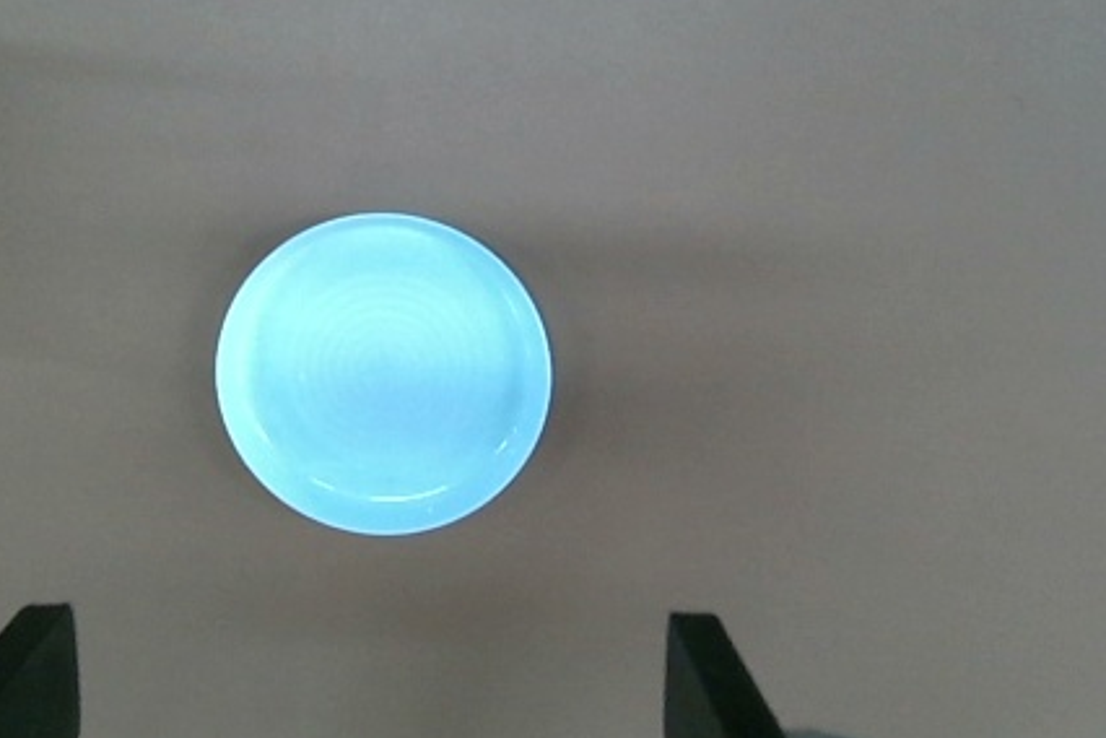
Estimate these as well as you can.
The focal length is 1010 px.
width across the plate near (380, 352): 18.8 cm.
